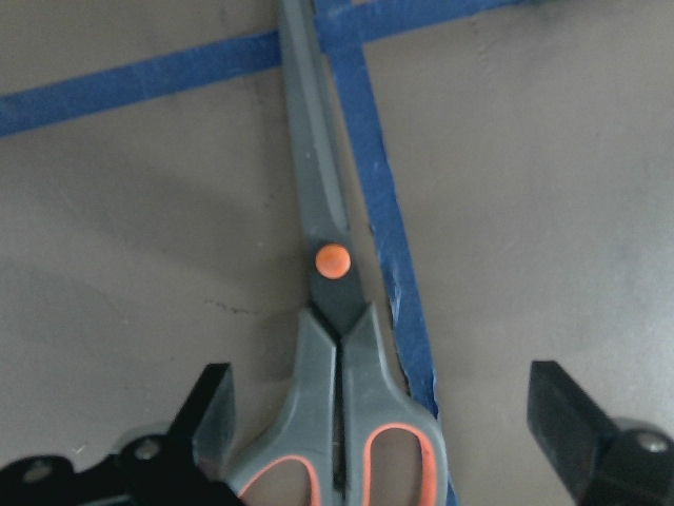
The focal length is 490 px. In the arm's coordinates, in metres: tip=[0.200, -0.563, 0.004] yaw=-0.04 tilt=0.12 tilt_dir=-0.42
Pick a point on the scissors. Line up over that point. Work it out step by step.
Scissors: at (334, 306)
Where the gripper would land: (381, 371)
Error right in the image ≈ -0.015 m
Error up in the image ≈ 0.022 m
Image right, in the arm's axes = (cos(yaw), sin(yaw)) = (cos(-0.04), sin(-0.04)) = (0.999, -0.040)
Image up, in the arm's axes = (-sin(yaw), cos(yaw)) = (0.040, 0.999)
Move = error right × image right + error up × image up = -0.015 × (0.999, -0.040) + 0.022 × (0.040, 0.999) = (-0.014, 0.023) m
Target = tip + move = (0.200, -0.563) + (-0.014, 0.023) = (0.186, -0.540) m
Distance to move = √((-0.014)² + 0.023²) = 0.027 m
Lined up before the move (within 0.02 m)? 0.027 ≥ 0.02, so no
